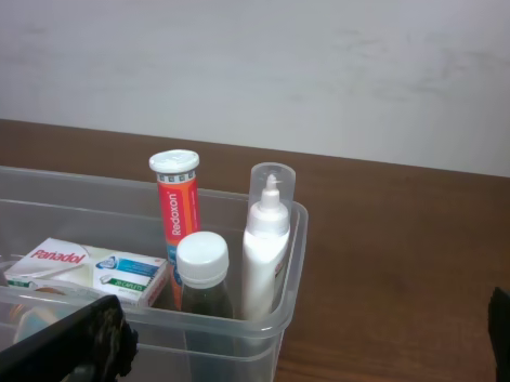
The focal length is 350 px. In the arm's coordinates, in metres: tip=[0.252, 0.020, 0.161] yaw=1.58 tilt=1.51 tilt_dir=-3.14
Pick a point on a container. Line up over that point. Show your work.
Container: at (273, 316)
Spot straight below the gripper: below the image
Error right in the image ≈ -0.005 m
Error up in the image ≈ 0.066 m
Image right, in the arm's axes = (cos(yaw), sin(yaw)) = (cos(1.58), sin(1.58)) = (-0.009, 1.000)
Image up, in the arm's axes = (-sin(yaw), cos(yaw)) = (-1.000, -0.009)
Move = error right × image right + error up × image up = -0.005 × (-0.009, 1.000) + 0.066 × (-1.000, -0.009) = (-0.066, -0.006) m
Goal = tip + move = (0.252, 0.020) + (-0.066, -0.006) = (0.186, 0.014) m
Length of the move = √((-0.066)² + (-0.006)²) = 0.066 m
Already lined up (within 0.02 m)? 0.066 ≥ 0.02, so no
